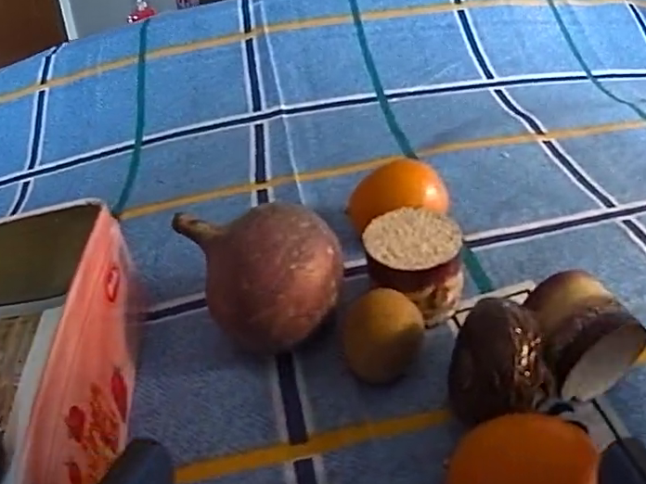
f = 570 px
If the photo is trimmed a little at a time from the top, which of the big reddish-brown fruit at [269, 273] or the dark brown fruit at [497, 361] gets cut off first?
A) the big reddish-brown fruit
B) the dark brown fruit
A
If a robot told to pick up whichever of the dark brown fruit at [497, 361] or the small yellow-green fruit at [382, 333] is on the left grabbed the wrong one, which did it grab?
A) the small yellow-green fruit
B) the dark brown fruit
B
Suppose a calibration error shifted a marker from the small yellow-green fruit at [382, 333] to the dark brown fruit at [497, 361]. In which direction is the shift, right or left?
A) left
B) right
B
